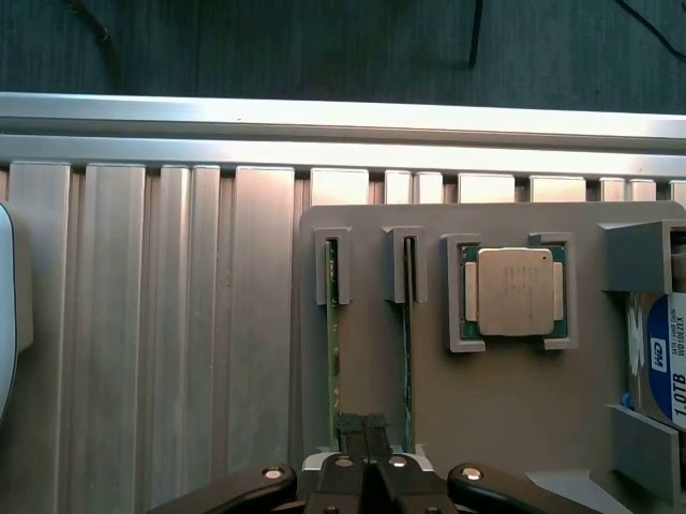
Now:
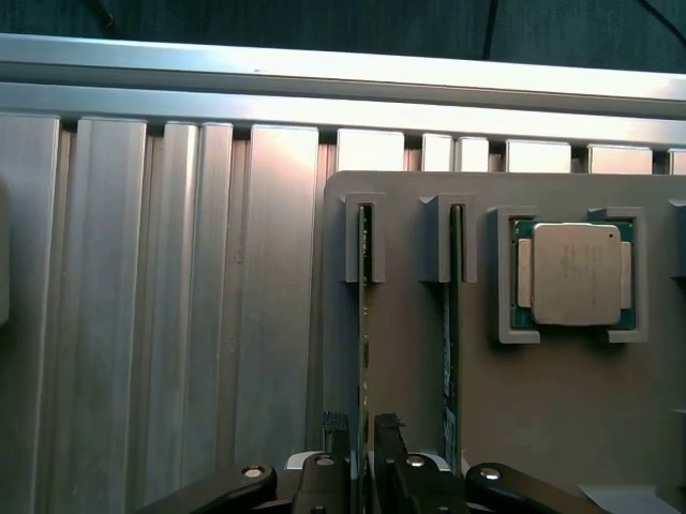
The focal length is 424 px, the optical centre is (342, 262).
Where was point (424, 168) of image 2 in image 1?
[387, 200]
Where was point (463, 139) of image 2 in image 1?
[420, 174]
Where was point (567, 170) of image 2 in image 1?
[510, 200]
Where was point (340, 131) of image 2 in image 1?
[312, 170]
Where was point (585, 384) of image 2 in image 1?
[528, 385]
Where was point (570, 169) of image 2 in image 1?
[514, 198]
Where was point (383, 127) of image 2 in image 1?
[350, 166]
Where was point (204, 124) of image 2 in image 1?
[195, 167]
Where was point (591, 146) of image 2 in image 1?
[532, 177]
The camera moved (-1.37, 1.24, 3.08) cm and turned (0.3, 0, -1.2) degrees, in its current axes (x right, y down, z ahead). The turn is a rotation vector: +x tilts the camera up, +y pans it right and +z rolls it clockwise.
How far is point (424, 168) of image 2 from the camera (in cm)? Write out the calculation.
In image 1: (387, 200)
Lens distortion: small
With the camera's turn undone = (387, 200) rotated by (-0.3, 0, 1.2) degrees = (388, 203)
Parallax in x = 388 - 424 = -36 px
Pixels from centre = 388 - 342 = 46 px
Depth = (focal length * move right - pixels from centre * move ahead) / parallax = (424 * (-1.37) - 46 * 3.08) / (-36) = (-580.88 - 141.68) / (-36) = -722.56 / (-36) = 20.1 cm
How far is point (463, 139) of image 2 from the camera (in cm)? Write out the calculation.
In image 1: (420, 174)
Lens distortion: small
With the camera's turn undone = (420, 174) rotated by (-0.3, 0, 1.2) degrees = (422, 178)
Parallax in x = 422 - 463 = -41 px
Pixels from centre = 422 - 342 = 80 px
Depth = (focal length * move right - pixels from centre * move ahead) / parallax = (424 * (-1.37) - 80 * 3.08) / (-41) = (-580.88 - 246.4) / (-41) = -827.28 / (-41) = 20.2 cm
